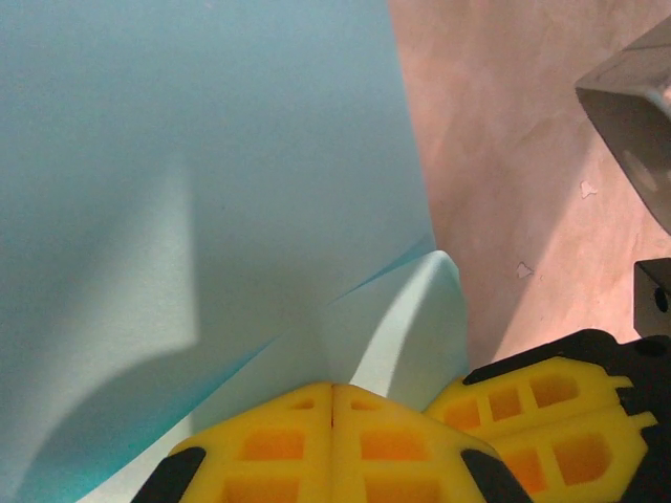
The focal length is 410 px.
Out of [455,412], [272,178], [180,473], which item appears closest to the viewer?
[180,473]

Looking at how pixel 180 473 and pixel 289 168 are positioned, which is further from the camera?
pixel 289 168

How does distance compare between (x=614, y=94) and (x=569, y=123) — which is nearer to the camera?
(x=614, y=94)

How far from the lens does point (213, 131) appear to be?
0.070 meters

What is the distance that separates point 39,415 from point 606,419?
0.335ft

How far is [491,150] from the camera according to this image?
0.395 ft

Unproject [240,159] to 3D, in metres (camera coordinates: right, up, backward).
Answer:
(-0.016, 0.017, -0.074)

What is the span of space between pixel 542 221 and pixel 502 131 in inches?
1.67

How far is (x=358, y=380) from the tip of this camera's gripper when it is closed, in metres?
0.009

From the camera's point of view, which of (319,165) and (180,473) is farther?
(319,165)

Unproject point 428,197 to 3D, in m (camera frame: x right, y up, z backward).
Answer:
(0.026, 0.015, -0.106)

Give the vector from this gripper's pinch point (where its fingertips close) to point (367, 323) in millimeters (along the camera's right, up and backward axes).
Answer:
(8, 18, -4)

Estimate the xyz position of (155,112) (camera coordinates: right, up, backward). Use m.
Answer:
(-0.027, 0.022, -0.064)

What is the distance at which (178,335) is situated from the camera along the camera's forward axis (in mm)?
72

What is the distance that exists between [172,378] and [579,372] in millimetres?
90

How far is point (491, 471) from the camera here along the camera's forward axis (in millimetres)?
59

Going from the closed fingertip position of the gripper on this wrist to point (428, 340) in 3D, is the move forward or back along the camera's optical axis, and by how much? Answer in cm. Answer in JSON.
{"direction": "forward", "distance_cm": 1.9}

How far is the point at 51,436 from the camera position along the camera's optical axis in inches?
2.45

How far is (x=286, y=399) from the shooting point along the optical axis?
0.082m

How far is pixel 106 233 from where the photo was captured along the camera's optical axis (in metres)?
0.063

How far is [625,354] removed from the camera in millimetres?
95

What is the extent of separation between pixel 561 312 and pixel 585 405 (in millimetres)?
89

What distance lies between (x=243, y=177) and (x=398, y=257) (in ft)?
0.150

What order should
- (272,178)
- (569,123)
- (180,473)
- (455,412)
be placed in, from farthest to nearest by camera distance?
1. (569,123)
2. (455,412)
3. (272,178)
4. (180,473)

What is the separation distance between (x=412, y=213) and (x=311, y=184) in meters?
0.032

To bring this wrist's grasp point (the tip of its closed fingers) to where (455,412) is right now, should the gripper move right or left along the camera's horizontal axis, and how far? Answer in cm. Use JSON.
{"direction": "right", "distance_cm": 3.3}

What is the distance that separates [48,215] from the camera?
0.058m
